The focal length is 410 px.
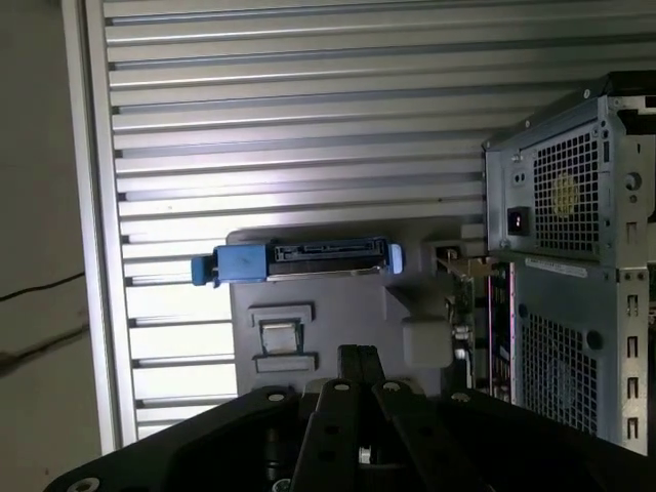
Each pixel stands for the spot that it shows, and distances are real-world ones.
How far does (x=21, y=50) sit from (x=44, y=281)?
26.05 inches

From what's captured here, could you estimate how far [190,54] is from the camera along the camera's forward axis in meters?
0.37

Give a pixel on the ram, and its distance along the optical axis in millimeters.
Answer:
(463, 299), 310 millimeters

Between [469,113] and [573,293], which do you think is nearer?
[573,293]

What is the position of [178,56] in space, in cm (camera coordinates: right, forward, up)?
(-13.7, 36.6, 17.7)

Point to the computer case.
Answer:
(574, 257)

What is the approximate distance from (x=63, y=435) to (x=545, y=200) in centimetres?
146.6

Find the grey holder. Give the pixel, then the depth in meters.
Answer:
[328, 318], 0.373 meters

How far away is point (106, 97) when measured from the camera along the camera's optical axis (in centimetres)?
36.6

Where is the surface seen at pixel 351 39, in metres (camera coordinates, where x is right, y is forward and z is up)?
(0.020, 0.367, 0.193)

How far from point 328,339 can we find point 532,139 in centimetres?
23.7

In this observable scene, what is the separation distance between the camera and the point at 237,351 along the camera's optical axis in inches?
14.72

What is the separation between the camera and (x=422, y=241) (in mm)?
372

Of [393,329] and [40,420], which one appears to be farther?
[40,420]

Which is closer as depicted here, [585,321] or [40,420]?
[585,321]

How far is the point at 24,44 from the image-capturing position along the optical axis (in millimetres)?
1140

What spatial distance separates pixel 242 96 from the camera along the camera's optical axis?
369 millimetres

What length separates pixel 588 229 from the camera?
0.825ft

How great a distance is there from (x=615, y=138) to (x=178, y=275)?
345 mm

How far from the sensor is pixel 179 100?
36.9cm
